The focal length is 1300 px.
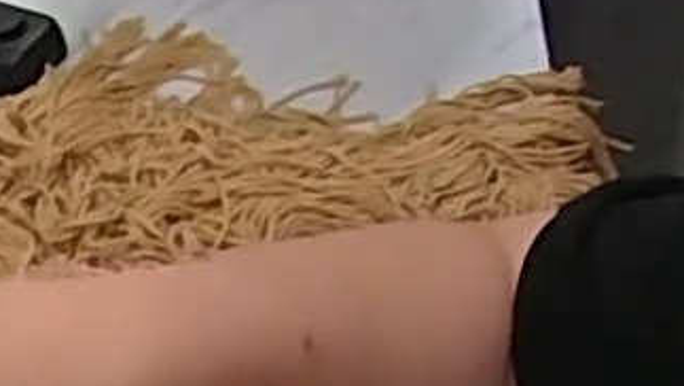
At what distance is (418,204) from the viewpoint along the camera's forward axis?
52.3cm

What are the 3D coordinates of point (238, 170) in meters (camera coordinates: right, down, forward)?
(-0.041, -0.009, 0.511)

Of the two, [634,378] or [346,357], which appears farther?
[634,378]

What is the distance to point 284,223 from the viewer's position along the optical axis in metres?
0.49

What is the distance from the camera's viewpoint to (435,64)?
62.7cm

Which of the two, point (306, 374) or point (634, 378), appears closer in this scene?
point (306, 374)

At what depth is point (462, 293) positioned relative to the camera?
365mm

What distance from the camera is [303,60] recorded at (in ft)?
2.06

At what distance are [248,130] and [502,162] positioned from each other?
109 mm

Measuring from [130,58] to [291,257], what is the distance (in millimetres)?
320

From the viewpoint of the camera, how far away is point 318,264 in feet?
1.12

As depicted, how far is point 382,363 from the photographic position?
1.077 ft

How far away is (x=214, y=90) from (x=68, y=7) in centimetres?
10.2

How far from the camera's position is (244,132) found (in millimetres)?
554

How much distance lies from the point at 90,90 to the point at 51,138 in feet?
0.17

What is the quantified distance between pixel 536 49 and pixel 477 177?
12.1 cm

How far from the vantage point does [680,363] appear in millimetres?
390

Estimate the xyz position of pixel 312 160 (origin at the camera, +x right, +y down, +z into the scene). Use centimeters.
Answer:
(-1.2, -1.3, 53.2)

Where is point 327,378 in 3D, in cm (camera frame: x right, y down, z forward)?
(-0.3, 4.4, 31.1)

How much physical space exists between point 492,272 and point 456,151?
0.574 ft
